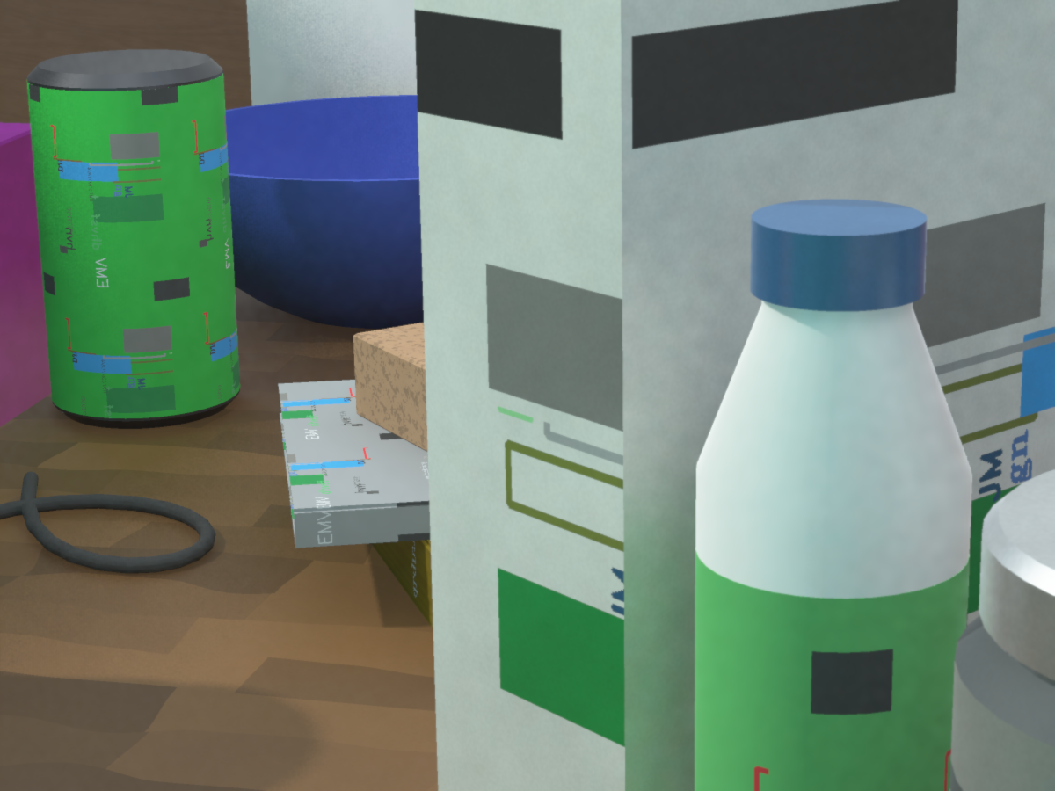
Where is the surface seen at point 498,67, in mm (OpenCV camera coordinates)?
(-5, -62, 436)

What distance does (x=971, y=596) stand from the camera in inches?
20.02

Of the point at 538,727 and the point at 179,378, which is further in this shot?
the point at 179,378

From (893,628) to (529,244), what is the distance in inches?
4.01

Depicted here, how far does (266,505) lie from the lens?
0.718m

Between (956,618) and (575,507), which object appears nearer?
(956,618)

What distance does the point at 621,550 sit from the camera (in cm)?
43.6

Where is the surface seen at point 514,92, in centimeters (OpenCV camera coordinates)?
(-0.2, -5.7, 43.4)

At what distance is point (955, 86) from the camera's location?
0.469m

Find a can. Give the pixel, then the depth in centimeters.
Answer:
[135,235], 77.5 centimeters

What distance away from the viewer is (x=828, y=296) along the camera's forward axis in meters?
0.388

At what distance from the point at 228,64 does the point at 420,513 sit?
366.7 centimetres

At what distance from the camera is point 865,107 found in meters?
0.453

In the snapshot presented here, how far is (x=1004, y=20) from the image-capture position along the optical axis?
1.558 feet

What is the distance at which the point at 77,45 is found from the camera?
4446 mm

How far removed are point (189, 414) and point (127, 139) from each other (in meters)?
0.098

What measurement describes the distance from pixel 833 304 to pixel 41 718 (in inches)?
10.42

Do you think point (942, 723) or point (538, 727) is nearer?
point (942, 723)
